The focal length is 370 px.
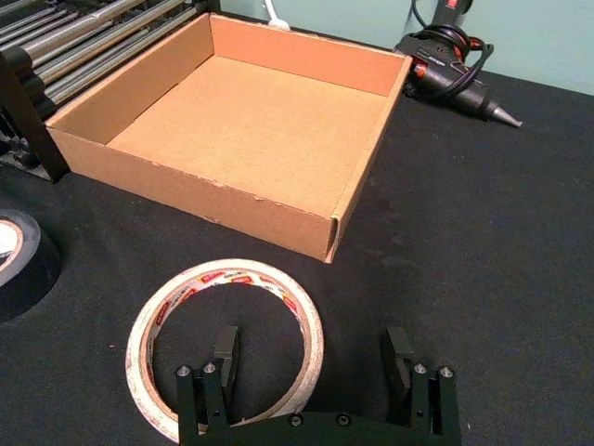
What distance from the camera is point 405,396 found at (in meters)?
0.15

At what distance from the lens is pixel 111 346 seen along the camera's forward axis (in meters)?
0.18

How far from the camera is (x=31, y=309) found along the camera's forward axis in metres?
0.19

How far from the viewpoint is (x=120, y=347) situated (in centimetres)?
18.0

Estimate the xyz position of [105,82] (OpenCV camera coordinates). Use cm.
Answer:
(-14.1, -10.6, 26.3)

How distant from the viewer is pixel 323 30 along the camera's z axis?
0.42m

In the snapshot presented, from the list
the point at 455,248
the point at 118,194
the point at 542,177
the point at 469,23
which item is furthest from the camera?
the point at 469,23

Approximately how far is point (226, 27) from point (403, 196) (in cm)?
24.0

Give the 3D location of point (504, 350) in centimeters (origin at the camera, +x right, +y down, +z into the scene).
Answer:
(10.4, 6.2, 18.4)

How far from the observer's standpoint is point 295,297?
192mm

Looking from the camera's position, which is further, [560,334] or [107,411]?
[560,334]

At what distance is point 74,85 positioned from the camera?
0.25 metres

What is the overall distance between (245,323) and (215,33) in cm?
29.7

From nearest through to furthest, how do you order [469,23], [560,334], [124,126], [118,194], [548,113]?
1. [560,334]
2. [118,194]
3. [124,126]
4. [548,113]
5. [469,23]

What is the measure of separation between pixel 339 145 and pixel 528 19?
0.23m

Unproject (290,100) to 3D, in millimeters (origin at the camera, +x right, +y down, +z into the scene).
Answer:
(-7, -113, 323)

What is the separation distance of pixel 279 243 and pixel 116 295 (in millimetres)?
94

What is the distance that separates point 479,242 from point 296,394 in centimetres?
14.7

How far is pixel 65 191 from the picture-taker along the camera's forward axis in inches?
9.70

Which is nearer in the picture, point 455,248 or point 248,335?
point 248,335

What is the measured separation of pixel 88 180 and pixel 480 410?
27.2 cm

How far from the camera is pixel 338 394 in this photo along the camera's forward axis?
16.9 cm

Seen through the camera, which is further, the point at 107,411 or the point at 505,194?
the point at 505,194
